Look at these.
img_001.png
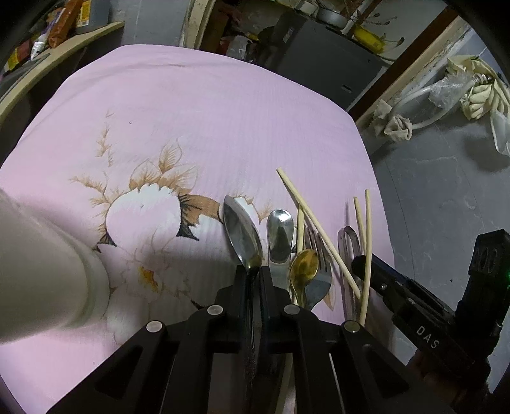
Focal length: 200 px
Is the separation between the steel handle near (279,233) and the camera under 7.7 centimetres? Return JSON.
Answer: {"answer": false}
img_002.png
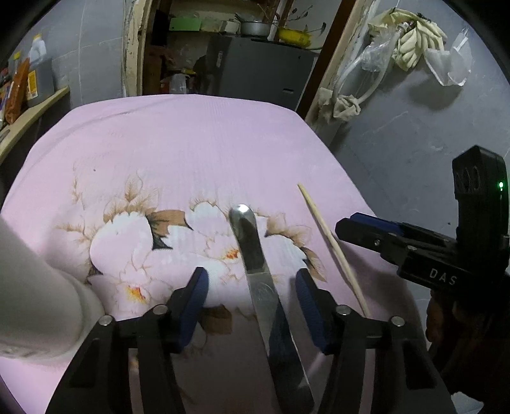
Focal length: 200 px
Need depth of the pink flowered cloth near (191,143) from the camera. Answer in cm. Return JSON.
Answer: {"answer_cm": 19.5}
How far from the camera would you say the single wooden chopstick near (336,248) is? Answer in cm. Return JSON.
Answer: {"answer_cm": 16.0}
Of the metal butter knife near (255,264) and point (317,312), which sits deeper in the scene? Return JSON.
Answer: {"answer": "metal butter knife near (255,264)"}
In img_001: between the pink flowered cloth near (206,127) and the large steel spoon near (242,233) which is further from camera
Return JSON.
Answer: {"answer": "pink flowered cloth"}
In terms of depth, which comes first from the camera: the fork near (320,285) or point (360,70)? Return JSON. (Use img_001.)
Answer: {"answer": "fork near (320,285)"}
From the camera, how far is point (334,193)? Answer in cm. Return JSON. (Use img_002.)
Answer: {"answer_cm": 21.3}
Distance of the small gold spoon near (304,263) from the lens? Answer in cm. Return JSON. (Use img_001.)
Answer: {"answer_cm": 12.4}
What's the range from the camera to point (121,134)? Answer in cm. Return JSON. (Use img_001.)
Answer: {"answer_cm": 12.2}
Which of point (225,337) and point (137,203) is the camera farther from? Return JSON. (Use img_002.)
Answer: {"answer": "point (137,203)"}
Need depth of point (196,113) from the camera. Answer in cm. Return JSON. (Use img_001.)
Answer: {"answer_cm": 15.7}
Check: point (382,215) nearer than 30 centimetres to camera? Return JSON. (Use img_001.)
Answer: {"answer": true}
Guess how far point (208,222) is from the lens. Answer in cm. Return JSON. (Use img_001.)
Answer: {"answer_cm": 12.5}
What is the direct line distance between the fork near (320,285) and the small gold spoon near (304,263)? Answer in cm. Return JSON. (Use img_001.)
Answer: {"answer_cm": 2.0}
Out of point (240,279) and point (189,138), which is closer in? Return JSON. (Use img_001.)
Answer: {"answer": "point (240,279)"}
